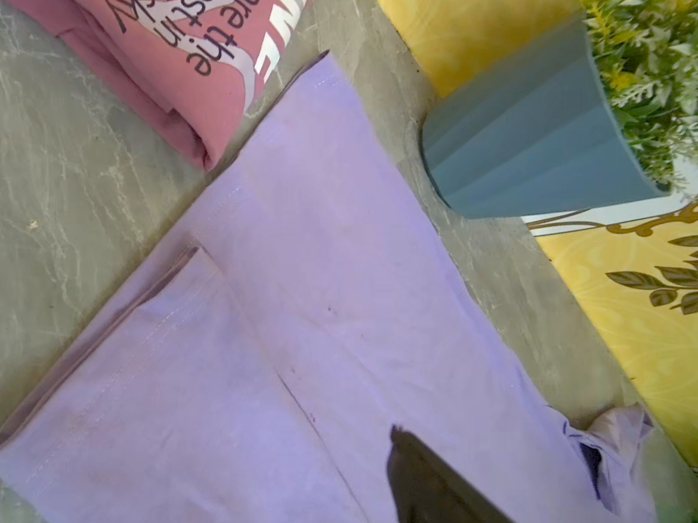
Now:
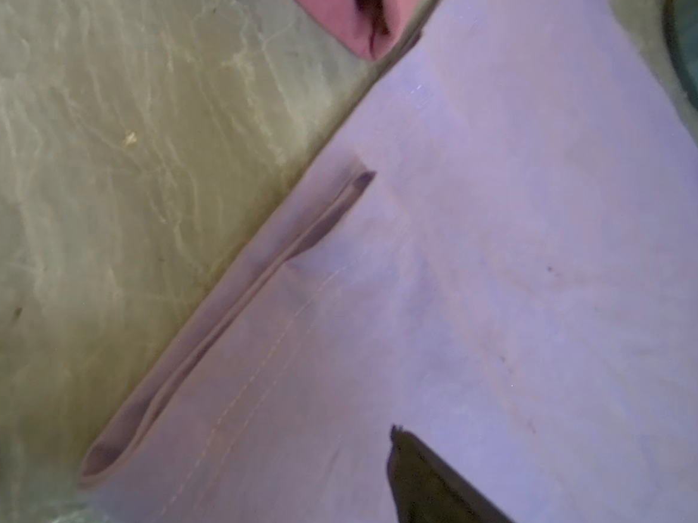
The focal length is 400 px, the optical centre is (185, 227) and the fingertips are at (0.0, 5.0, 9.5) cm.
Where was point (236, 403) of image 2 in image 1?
[98, 402]
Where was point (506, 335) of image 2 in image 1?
[297, 354]
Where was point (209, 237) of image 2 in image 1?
[86, 290]
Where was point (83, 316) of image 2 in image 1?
out of view
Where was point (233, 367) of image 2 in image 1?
[95, 377]
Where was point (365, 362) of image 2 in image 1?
[191, 373]
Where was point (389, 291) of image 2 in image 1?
[207, 326]
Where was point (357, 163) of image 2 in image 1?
[191, 240]
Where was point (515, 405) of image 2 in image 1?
[300, 401]
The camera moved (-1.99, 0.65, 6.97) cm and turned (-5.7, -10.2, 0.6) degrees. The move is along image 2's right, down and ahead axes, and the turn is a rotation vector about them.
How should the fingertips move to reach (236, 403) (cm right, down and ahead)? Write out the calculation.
In image 1: (98, 402)
Lens distortion: small
With the camera's turn undone = (98, 402) rotated by (5.7, 10.2, -0.6) degrees = (174, 354)
Shift in x = 174 − 236 = -62 px
Pixels from centre = 174 − 185 = -11 px
Depth = (focal length × move right − pixels from centre × move ahead) / shift = (400 × (-1.99) − (-11) × 6.97) / (-62) = (-796 − (-76.67)) / (-62) = -719.33 / (-62) = 11.6 cm
Right of the camera ≈ 1.5 cm
Down from the camera ≈ 4.8 cm
From the fingertips = (right, down, depth) − fingertips = (1.5, 4.8, 11.6) − (0.0, 5.0, 9.5) = (1.5, -0.2, 2.1) cm
Between the fingers? no
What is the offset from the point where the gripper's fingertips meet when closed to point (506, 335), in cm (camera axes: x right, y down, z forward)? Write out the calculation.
In image 1: (297, 354)
Lens distortion: small
With the camera's turn undone = (297, 354) rotated by (5.7, 10.2, -0.6) degrees = (376, 317)
Shift in x = 376 − 506 = -130 px
Pixels from centre = 376 − 185 = 191 px
Depth = (focal length × move right − pixels from centre × move ahead) / shift = (400 × (-1.99) − 191 × 6.97) / (-130) = (-796 − 1331.27) / (-130) = -2127.27 / (-130) = 16.4 cm
Right of the camera ≈ 13.2 cm
Down from the camera ≈ 4.2 cm
From the fingertips = (right, down, depth) − fingertips = (13.2, 4.2, 16.4) − (0.0, 5.0, 9.5) = (13.2, -0.8, 6.9) cm
Between the fingers? no
